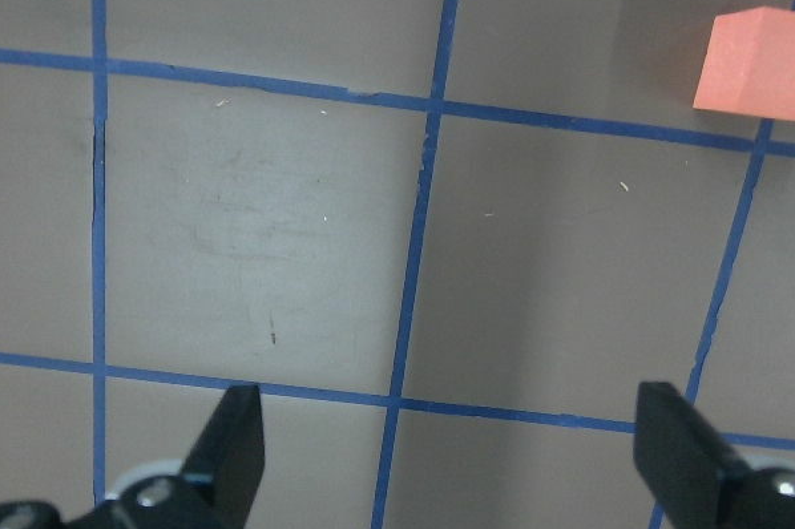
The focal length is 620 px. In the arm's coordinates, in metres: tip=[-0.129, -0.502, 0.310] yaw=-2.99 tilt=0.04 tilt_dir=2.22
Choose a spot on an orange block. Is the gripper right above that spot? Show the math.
Orange block: at (759, 69)
Spot straight below the gripper: (419, 195)
Error right in the picture: about 0.208 m
Error up in the picture: about 0.085 m
Picture right, in the arm's axes = (cos(yaw), sin(yaw)) = (cos(-2.99), sin(-2.99)) = (-0.989, -0.151)
Picture up, in the arm's axes = (-sin(yaw), cos(yaw)) = (0.151, -0.989)
Move = error right * picture right + error up * picture up = 0.208 * (-0.989, -0.151) + 0.085 * (0.151, -0.989) = (-0.193, -0.115) m
New position = tip + move = (-0.129, -0.502) + (-0.193, -0.115) = (-0.322, -0.617) m
Distance to move = sqrt((-0.193)^2 + (-0.115)^2) = 0.225 m
Lined up (within 0.02 m)? 0.225 >= 0.02, so no
